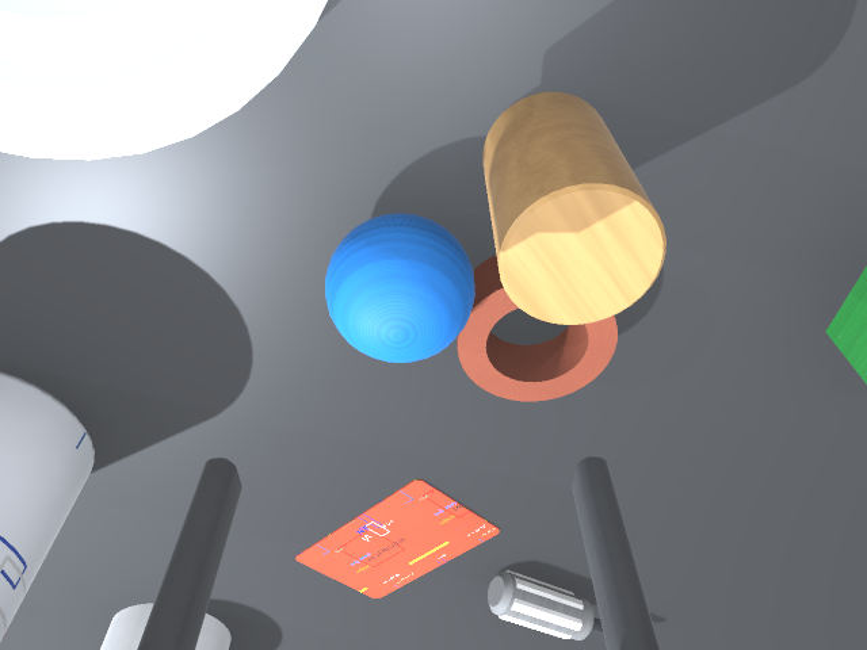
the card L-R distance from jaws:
1.0 centimeters left
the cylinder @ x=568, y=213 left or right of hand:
Right
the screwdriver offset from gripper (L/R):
5.7 centimeters right
